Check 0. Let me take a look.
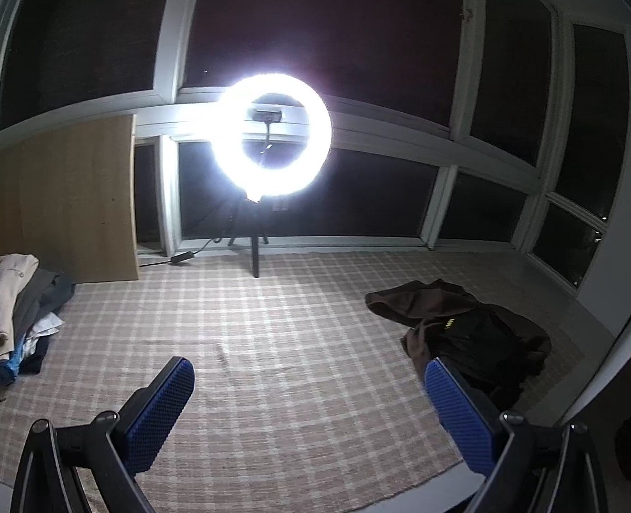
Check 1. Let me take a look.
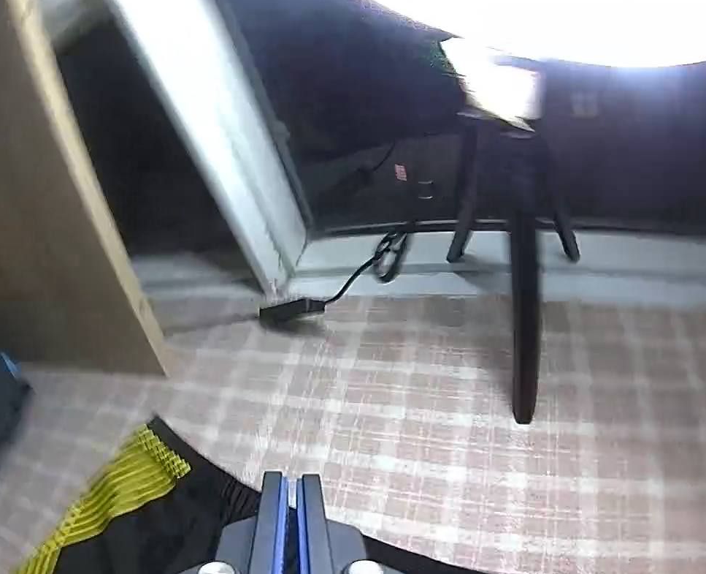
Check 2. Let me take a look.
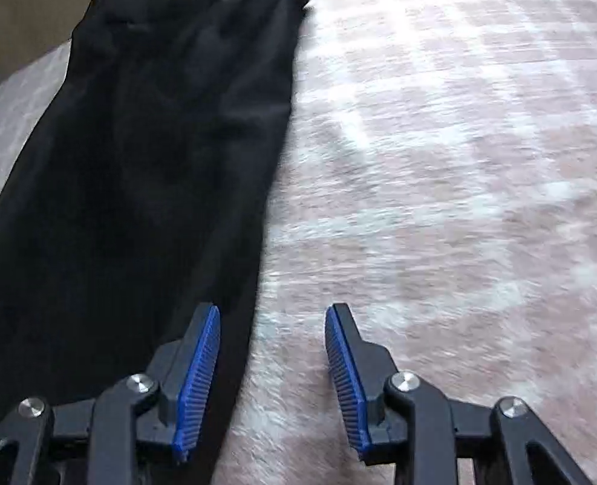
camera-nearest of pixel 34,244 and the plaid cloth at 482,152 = The plaid cloth at 482,152.
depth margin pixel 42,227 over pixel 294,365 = 4.8 centimeters.
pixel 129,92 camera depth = 22.5 centimeters.
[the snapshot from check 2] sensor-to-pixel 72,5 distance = 29.7 centimeters.
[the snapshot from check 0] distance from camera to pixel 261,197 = 64.4 centimeters.
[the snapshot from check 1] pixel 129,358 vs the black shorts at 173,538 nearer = The black shorts at 173,538.
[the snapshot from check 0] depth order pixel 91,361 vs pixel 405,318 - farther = Pixel 405,318.
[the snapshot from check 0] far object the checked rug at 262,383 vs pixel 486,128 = Pixel 486,128.
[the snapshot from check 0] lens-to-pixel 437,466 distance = 30.7 centimeters.
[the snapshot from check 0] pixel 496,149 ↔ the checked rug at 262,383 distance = 116.5 centimeters.
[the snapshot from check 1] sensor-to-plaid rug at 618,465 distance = 22.1 centimeters.
